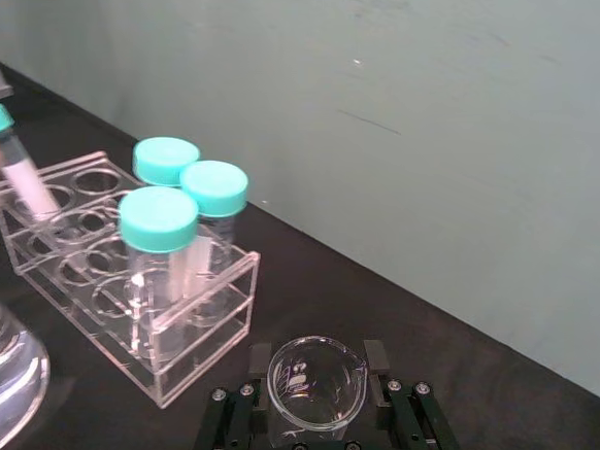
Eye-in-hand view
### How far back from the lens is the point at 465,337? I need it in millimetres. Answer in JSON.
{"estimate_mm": 317}

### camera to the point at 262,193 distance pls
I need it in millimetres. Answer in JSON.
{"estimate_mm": 922}

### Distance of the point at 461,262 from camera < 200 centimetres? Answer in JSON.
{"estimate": true}

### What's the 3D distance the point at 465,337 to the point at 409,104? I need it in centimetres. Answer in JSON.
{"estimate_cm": 43.3}

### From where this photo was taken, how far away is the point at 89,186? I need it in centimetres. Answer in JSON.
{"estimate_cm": 31.2}

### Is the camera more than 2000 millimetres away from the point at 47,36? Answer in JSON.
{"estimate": false}

